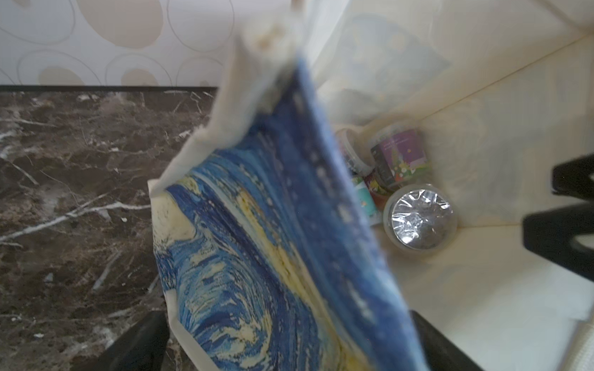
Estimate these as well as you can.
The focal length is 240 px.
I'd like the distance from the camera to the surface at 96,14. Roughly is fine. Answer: 13 in
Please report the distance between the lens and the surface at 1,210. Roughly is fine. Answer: 10 in
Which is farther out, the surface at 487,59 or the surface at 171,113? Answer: the surface at 171,113
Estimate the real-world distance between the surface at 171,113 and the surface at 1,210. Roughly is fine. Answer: 9 in
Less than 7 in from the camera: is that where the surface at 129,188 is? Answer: nope
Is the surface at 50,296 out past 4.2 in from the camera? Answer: yep
